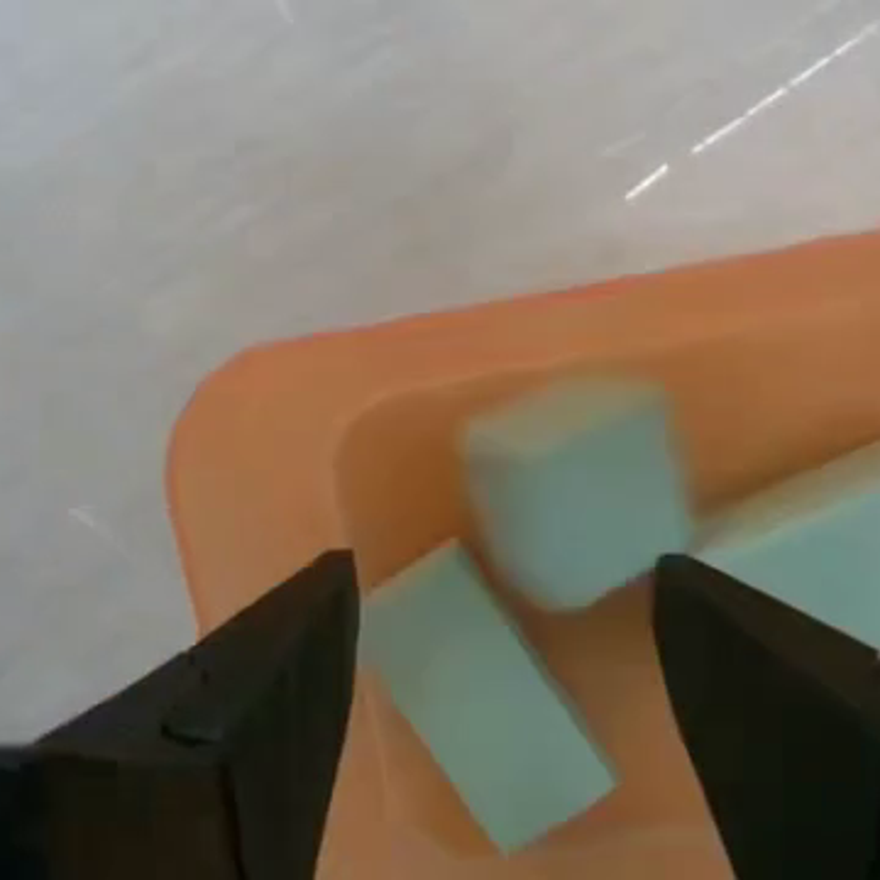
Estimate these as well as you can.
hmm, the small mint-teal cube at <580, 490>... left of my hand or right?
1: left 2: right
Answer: 2
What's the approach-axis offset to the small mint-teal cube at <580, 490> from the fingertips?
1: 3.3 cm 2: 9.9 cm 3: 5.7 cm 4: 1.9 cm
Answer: 1
